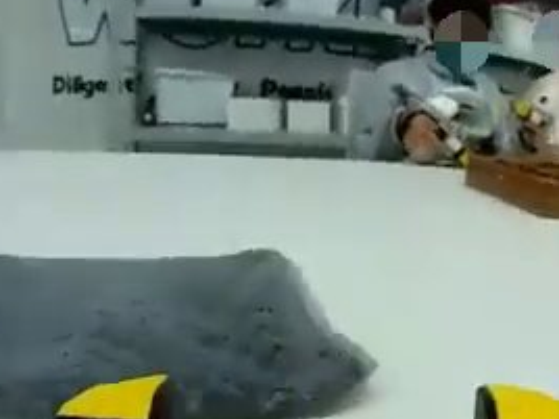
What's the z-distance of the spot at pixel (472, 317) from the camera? 27.6 centimetres.
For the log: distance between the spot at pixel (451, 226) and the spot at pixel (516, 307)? 22.1 centimetres.
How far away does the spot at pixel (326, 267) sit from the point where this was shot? 36.3 centimetres.
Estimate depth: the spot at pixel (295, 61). 252.2 centimetres.
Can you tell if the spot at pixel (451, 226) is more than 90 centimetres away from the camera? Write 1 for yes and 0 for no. 0
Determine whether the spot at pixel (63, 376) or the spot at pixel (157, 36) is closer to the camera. The spot at pixel (63, 376).
